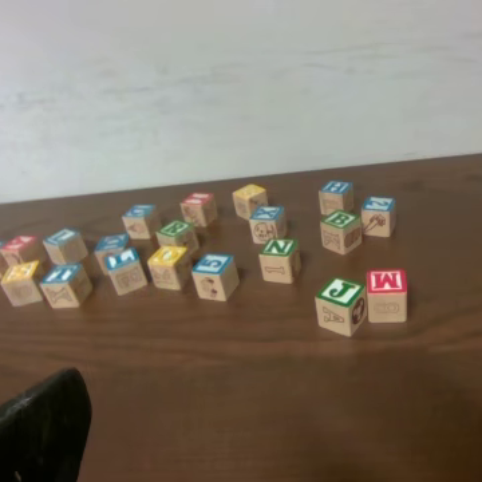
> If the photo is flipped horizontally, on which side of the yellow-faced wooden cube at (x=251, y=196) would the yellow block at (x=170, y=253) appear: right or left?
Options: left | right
right
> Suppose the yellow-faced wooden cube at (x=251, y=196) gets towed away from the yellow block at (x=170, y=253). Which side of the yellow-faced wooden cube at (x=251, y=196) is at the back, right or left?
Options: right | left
left
